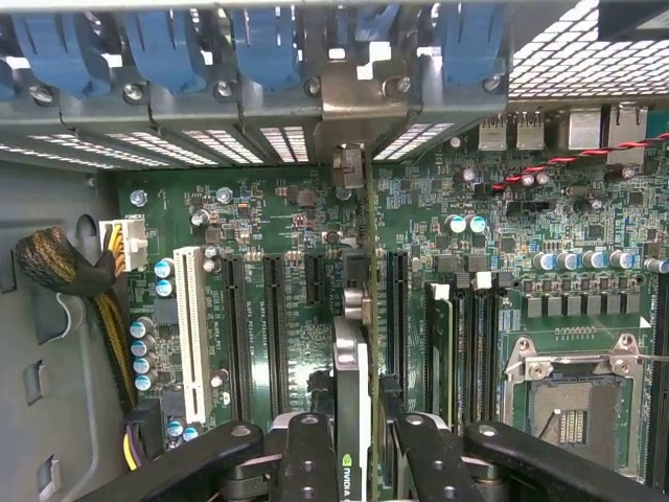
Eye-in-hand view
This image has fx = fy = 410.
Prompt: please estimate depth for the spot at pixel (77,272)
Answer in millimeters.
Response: 141mm

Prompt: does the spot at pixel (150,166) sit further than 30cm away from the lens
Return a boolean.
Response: false

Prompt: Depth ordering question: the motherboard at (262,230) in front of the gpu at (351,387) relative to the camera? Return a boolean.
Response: false

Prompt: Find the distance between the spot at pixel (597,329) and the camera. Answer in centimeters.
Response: 21.6cm

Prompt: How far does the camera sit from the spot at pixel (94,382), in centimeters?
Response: 18.7cm

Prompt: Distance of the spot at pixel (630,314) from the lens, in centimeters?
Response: 21.6cm

